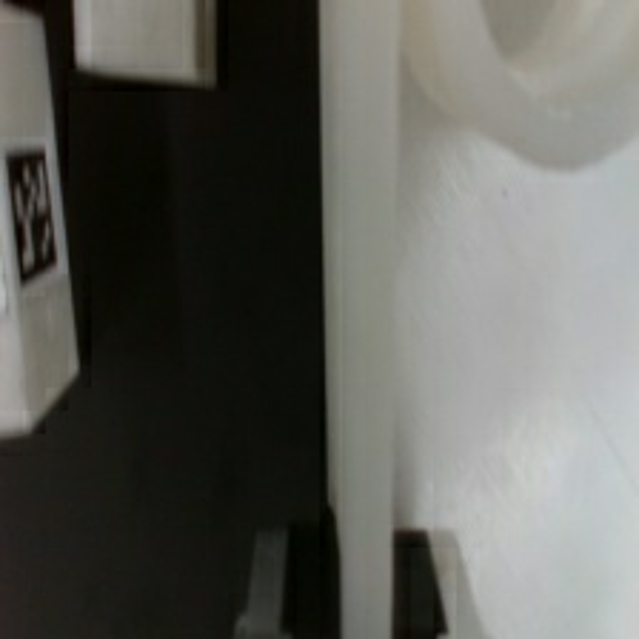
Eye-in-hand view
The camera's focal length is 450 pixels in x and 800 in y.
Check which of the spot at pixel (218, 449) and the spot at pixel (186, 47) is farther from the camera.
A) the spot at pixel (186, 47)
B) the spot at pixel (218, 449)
B
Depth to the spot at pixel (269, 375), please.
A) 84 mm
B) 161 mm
B
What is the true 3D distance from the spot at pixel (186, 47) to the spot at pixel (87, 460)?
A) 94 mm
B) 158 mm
A
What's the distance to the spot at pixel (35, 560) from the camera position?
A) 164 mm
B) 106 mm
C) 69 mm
A
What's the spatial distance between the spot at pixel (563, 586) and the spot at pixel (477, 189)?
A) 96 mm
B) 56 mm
A
